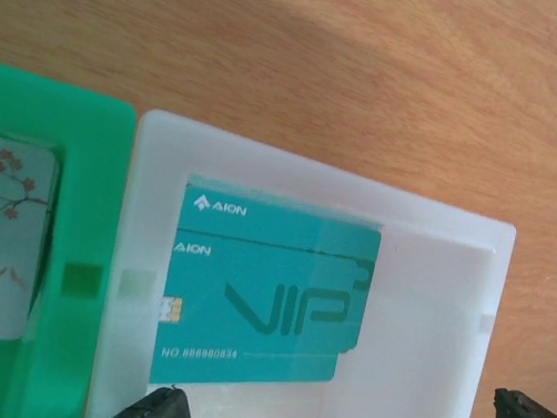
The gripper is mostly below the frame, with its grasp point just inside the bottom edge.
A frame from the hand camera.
### Compute the up-down displacement of the green tray located at (37, 374) from the gripper's pointing axis in the end effector's frame.
up 1.7 centimetres

### How far must the arm move sideways so the gripper is aligned with the green tray located at (37, 374)?
A) right 5.7 centimetres B) left 5.7 centimetres
B) left 5.7 centimetres

### Do you know how far the fingertips are from the teal credit card located at (269, 276)?
A) 7.8 centimetres B) 12.1 centimetres
A) 7.8 centimetres

